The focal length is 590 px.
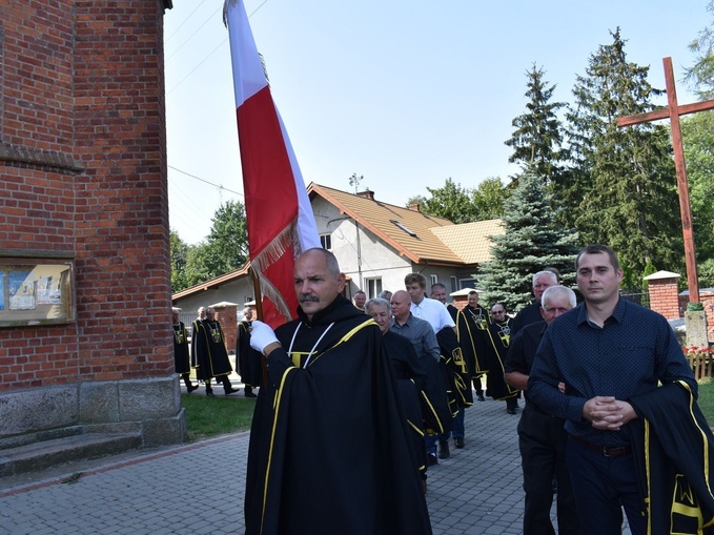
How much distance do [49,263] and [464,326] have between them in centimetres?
640

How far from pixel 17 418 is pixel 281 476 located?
542cm

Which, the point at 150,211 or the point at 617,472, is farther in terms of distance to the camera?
the point at 150,211

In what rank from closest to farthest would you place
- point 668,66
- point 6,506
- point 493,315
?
1. point 6,506
2. point 493,315
3. point 668,66

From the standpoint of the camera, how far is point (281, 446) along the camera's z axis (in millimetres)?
2647

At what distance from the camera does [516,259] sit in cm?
2222

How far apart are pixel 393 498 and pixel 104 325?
18.9 ft

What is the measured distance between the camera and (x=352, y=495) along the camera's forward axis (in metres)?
2.65

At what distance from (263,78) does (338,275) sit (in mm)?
1956

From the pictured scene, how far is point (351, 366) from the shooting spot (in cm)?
279

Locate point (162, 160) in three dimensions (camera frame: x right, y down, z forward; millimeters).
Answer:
(-2652, -1461, 7959)

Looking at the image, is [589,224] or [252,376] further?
[589,224]

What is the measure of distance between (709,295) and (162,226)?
50.8 feet

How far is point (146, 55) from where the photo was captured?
7.79 meters

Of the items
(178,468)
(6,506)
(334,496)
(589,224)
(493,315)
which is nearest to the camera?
(334,496)

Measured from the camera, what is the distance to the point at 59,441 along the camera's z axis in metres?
6.86

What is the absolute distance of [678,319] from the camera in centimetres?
1637

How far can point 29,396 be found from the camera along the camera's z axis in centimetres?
677

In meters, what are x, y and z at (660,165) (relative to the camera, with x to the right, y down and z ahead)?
(17.85, -6.00, 35.09)

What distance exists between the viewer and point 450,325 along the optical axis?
7336mm

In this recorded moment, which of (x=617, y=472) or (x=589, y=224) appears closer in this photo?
(x=617, y=472)

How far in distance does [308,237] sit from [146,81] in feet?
16.2

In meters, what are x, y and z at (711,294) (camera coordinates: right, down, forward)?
(9.98, 0.77, 16.85)
